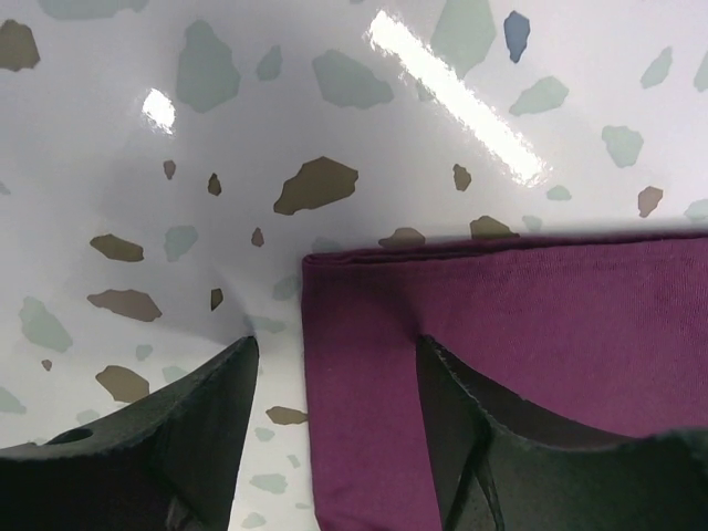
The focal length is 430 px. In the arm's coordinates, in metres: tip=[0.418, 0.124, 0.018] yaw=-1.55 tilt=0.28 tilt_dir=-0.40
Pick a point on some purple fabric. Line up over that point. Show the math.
Purple fabric: at (591, 326)
Where the gripper would land: (336, 334)
Gap right in the image ≈ 0.098 m
Gap up in the image ≈ -0.006 m
Image right, in the arm's axes = (cos(yaw), sin(yaw)) = (cos(-1.55), sin(-1.55)) = (0.021, -1.000)
Image up, in the arm's axes = (-sin(yaw), cos(yaw)) = (1.000, 0.021)
Move = gap right × image right + gap up × image up = 0.098 × (0.021, -1.000) + (-0.006) × (1.000, 0.021) = (-0.004, -0.098) m
Goal = tip + move = (0.418, 0.124) + (-0.004, -0.098) = (0.414, 0.026) m
Length of the move = √((-0.004)² + (-0.098)²) = 0.098 m
Lined up before moving (within 0.02 m)? 0.098 ≥ 0.02, so no
